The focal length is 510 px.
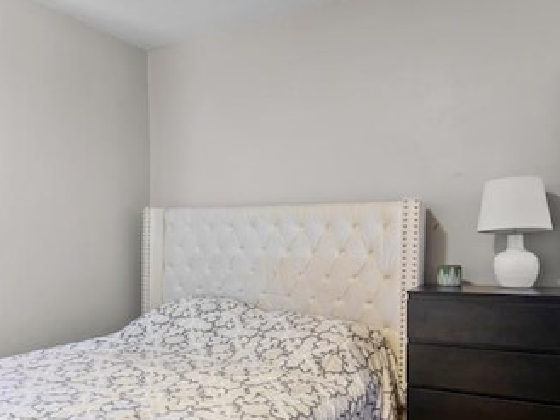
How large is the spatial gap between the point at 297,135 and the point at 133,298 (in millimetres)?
1521

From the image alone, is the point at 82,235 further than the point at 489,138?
Yes

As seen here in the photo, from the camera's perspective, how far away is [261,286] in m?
2.85

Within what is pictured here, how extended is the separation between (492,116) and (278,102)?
1.18 meters

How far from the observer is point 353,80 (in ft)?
9.44

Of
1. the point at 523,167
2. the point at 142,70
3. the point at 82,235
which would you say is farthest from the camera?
the point at 142,70

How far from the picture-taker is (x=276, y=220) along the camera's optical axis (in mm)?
2865

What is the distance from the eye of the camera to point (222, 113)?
3.30 metres

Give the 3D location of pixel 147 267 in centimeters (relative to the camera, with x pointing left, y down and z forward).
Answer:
(86, 38, 325)

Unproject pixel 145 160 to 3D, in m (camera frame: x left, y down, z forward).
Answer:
(0.92, -0.33, 3.52)

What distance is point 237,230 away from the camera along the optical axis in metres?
2.99

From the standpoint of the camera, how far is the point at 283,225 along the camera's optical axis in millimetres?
2840

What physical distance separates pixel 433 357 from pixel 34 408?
4.97 feet

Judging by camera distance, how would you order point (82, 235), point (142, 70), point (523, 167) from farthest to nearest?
point (142, 70) → point (82, 235) → point (523, 167)

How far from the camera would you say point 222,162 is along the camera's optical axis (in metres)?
3.28

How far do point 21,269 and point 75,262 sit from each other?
343mm

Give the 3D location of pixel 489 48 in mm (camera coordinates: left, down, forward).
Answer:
(-982, -748, 2564)

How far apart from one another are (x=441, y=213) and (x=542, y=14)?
0.97 metres

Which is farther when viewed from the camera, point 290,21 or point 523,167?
point 290,21

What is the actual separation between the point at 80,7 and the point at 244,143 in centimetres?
117

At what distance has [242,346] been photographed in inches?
93.1

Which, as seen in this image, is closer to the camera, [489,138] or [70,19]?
[489,138]

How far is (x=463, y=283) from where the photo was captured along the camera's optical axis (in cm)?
251
